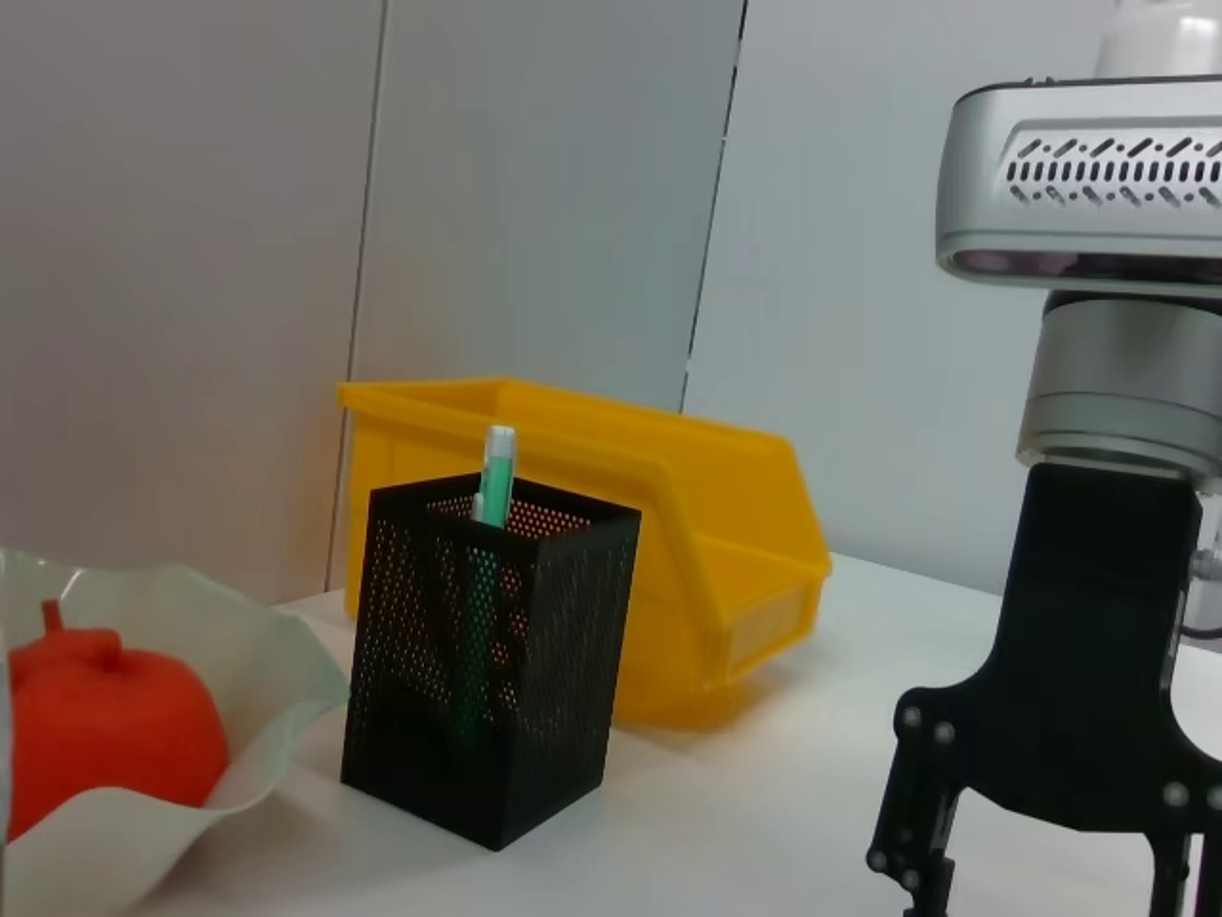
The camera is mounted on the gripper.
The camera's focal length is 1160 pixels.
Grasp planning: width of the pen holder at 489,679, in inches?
approximately 3.9 in

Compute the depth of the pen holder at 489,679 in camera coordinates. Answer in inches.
approximately 15.2 in

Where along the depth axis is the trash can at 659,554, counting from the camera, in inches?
approximately 19.2 in

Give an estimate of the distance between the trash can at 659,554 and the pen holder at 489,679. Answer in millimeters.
approximately 124 mm

